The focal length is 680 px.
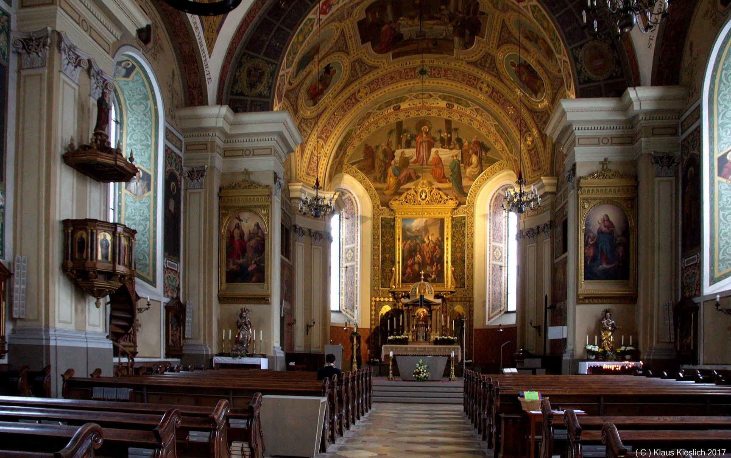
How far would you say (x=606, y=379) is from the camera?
10.8 meters

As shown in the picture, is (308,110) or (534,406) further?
(308,110)

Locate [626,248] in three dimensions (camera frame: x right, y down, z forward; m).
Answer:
(5.70, 0.43, 14.86)

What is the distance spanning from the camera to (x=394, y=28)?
1984cm

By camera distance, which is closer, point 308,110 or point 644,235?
point 644,235

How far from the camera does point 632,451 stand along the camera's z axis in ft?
14.1

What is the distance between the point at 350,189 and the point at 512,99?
7.34 meters

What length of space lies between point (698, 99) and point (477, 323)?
13212 millimetres

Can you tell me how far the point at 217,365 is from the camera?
15.1 metres

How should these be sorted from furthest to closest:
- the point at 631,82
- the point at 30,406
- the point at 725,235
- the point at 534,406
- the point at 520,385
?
the point at 631,82
the point at 725,235
the point at 520,385
the point at 534,406
the point at 30,406

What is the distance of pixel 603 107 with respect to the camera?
15.3 m

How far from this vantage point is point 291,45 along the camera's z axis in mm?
16953

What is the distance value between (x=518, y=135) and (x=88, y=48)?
15213 millimetres

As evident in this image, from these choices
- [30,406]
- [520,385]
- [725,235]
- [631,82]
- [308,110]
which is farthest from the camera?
[308,110]

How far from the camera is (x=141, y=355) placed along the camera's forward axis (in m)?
13.4

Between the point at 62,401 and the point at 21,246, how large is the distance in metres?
4.59

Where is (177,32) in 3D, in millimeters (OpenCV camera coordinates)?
(-4196, -4375, 15164)

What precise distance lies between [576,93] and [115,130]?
1022cm

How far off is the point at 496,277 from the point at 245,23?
13685 mm

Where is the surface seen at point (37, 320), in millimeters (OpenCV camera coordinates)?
(-4258, 1186, 8844)

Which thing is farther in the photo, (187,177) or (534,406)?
(187,177)

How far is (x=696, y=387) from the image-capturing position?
8.27 metres

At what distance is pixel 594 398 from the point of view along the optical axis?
7.55 meters
